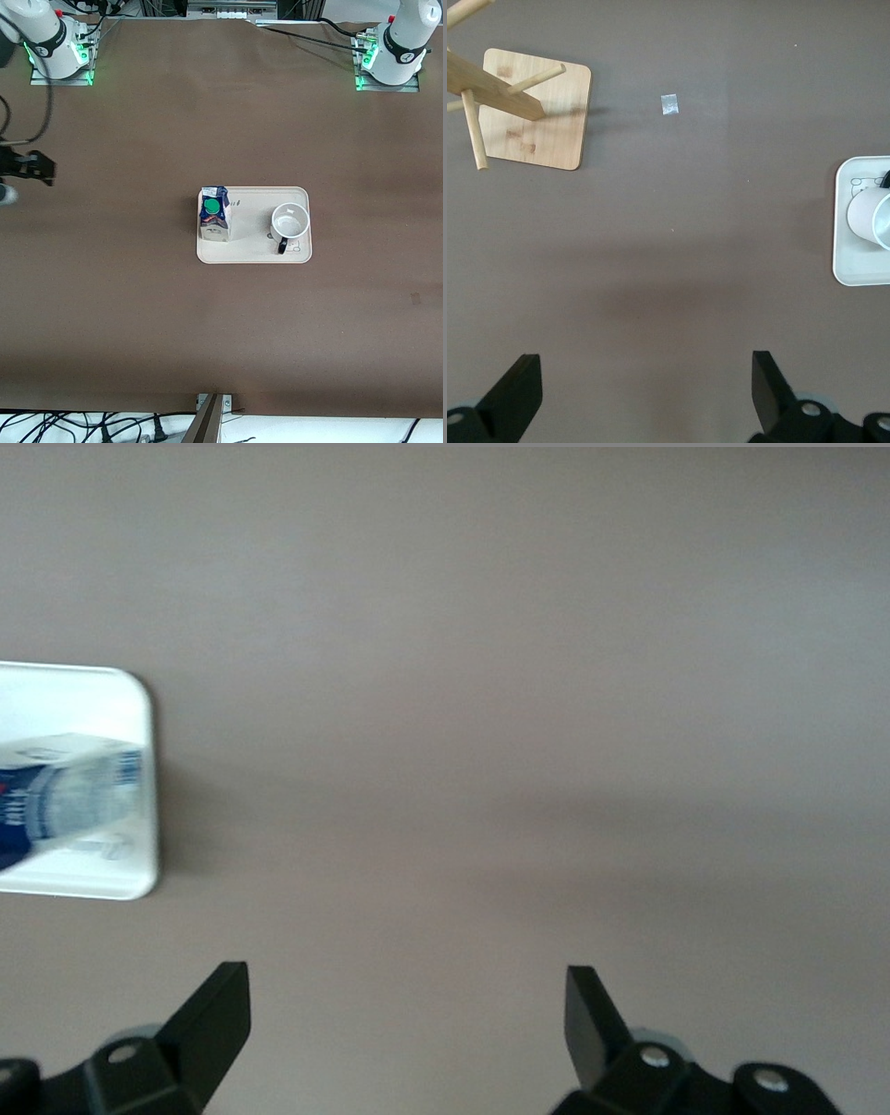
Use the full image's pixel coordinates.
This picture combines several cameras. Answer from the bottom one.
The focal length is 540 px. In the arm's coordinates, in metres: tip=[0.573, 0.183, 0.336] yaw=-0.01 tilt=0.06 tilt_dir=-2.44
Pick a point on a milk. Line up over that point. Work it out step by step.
Milk: pixel (70, 802)
Where the gripper would land: (449, 791)
Gap right in the picture ≈ -0.294 m
Gap up in the picture ≈ 0.007 m (measured parallel to the ground, though from here the point appears below the landing spot)
Picture right, in the arm's axes = (cos(yaw), sin(yaw)) = (cos(-0.01), sin(-0.01)) = (1.000, -0.010)
Picture up, in the arm's axes = (-sin(yaw), cos(yaw)) = (0.010, 1.000)
Move = gap right × picture right + gap up × picture up = -0.294 × (1.000, -0.010) + 0.007 × (0.010, 1.000) = (-0.294, 0.010) m
Target = tip + move = (0.573, 0.183) + (-0.294, 0.010) = (0.279, 0.193) m
Length of the move = √((-0.294)² + 0.010²) = 0.294 m
Already lined up (within 0.02 m)? 0.294 ≥ 0.02, so no
